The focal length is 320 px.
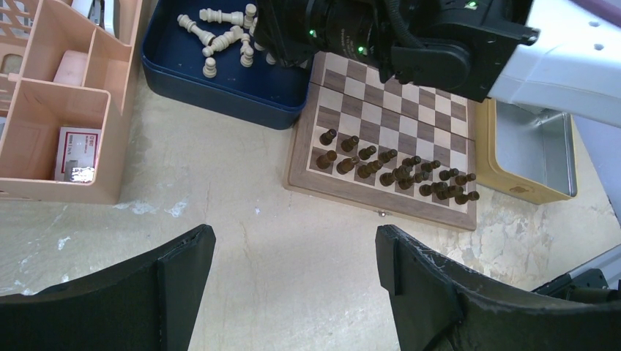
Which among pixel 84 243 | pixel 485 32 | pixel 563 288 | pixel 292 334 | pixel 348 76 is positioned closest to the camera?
pixel 485 32

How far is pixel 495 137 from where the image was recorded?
1.553 ft

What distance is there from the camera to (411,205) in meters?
0.427

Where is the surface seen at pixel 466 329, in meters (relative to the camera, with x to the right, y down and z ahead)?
(0.034, 0.033, 0.069)

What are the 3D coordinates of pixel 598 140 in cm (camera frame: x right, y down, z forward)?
(60.8, -8.3, 66.7)

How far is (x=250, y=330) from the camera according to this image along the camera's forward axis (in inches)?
13.40

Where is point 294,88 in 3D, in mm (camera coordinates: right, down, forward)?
(-29, -123, 432)

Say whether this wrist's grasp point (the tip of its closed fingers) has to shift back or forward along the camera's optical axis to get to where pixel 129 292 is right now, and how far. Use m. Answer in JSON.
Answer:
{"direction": "back", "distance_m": 0.070}

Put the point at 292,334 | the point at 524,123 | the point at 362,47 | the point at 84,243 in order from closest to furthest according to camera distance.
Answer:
the point at 362,47 < the point at 84,243 < the point at 292,334 < the point at 524,123

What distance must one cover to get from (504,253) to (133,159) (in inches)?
21.37

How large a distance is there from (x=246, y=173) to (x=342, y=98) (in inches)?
6.50

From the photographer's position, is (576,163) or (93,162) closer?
(93,162)

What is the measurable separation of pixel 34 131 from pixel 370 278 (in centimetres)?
38.7

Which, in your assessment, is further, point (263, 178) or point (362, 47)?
point (263, 178)

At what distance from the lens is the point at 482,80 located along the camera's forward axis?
0.224 m

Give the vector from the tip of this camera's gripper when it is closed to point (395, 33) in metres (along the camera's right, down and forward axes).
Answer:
(0.064, -0.127, 0.072)

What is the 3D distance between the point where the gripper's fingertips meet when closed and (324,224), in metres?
0.256

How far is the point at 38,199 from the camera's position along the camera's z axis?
0.301 m

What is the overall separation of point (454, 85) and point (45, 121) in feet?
1.180

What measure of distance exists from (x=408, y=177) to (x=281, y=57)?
224 mm

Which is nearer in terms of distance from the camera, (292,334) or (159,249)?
(159,249)

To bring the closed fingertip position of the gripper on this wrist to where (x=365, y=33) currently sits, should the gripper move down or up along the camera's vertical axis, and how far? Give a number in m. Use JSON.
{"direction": "up", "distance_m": 0.139}

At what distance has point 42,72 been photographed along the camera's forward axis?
278mm

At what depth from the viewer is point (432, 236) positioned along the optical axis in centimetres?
45.5

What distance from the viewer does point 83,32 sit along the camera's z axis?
0.304 metres

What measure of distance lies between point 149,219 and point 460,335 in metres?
0.335

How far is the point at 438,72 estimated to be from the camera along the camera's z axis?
0.221m
